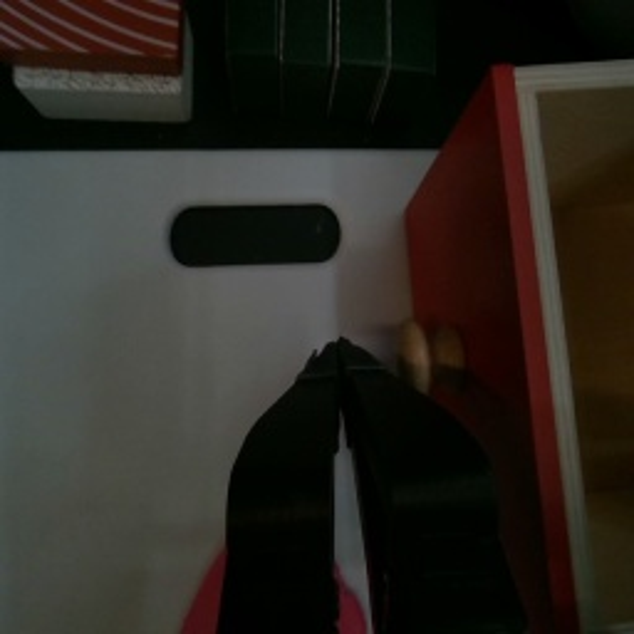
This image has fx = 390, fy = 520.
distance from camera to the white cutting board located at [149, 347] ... 186 mm
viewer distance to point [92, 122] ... 196 mm
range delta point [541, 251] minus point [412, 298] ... -91 mm
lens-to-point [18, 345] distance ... 180 mm
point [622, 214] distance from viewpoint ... 204 mm
